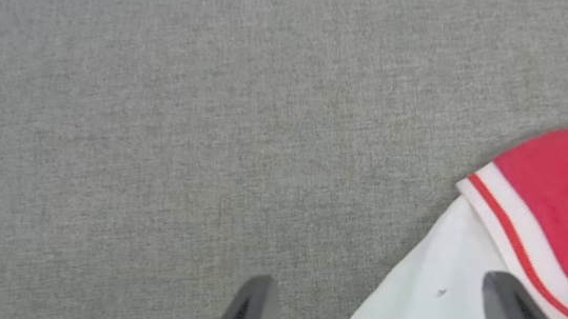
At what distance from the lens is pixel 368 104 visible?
0.22m

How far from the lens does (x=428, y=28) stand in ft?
0.77

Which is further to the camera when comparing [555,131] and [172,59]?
[172,59]

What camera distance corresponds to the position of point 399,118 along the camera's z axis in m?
0.22

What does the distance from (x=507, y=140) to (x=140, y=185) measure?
156 mm

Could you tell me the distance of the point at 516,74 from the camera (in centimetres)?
21.6

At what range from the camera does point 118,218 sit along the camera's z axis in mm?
229

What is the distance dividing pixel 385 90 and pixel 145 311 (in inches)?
5.28

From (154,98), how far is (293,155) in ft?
0.23

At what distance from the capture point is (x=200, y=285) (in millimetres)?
210

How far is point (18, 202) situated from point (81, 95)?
0.06 metres

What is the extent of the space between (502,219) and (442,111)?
59mm

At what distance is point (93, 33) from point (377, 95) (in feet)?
0.46

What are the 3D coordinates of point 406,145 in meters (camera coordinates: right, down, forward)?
(0.051, -0.006, 0.213)

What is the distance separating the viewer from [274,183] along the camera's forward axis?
21.9 cm

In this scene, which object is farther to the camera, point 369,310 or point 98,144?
point 98,144

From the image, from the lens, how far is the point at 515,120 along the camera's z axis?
0.21 metres

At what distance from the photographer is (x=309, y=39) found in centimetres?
24.3

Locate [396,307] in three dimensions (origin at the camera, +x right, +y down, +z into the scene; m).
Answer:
(0.040, 0.053, 0.177)

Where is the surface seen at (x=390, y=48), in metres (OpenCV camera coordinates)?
(0.048, -0.050, 0.233)

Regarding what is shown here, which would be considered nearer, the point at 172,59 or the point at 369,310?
the point at 369,310
